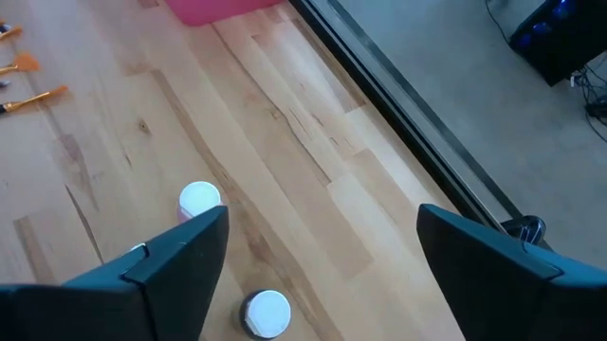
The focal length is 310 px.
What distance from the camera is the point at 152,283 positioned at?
0.199ft

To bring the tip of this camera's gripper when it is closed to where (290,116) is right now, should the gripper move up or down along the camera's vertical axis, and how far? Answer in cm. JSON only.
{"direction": "up", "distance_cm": 8.0}

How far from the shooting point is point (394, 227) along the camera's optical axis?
35.2 cm

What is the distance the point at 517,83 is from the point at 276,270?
2354 millimetres

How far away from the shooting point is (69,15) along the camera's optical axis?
0.36 metres

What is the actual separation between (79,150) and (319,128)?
25.5cm

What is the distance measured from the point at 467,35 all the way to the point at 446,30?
17.1 cm

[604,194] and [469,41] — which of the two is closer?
[604,194]

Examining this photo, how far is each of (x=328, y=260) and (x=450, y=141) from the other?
154.5cm

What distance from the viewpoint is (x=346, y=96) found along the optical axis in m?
0.42

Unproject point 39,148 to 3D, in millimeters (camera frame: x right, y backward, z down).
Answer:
(-247, -287, -18)

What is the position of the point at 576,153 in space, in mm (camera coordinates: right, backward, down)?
(1686, -1874, -81)

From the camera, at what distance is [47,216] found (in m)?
0.27

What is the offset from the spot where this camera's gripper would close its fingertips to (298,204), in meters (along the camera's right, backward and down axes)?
(-0.014, -0.224, 0.021)

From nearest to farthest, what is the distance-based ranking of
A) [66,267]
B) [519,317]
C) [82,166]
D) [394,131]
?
[519,317] < [66,267] < [82,166] < [394,131]

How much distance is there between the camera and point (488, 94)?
6.241 ft

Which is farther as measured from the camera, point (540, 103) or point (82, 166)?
point (540, 103)

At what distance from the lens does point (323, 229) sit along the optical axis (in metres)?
0.33

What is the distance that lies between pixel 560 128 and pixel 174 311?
252.7 centimetres

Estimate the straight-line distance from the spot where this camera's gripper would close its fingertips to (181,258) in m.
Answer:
0.05

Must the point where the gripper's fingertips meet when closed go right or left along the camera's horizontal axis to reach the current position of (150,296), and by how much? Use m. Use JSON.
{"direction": "left", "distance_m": 0.040}

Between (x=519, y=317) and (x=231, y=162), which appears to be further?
(x=231, y=162)

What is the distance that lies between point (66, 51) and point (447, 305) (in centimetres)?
49.9

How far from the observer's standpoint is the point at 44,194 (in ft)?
0.89

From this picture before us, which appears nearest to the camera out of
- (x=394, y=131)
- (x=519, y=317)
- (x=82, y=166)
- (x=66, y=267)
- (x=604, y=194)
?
(x=519, y=317)

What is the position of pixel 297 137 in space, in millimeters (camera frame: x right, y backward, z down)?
(-5, -370, -35)

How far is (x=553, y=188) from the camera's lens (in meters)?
1.69
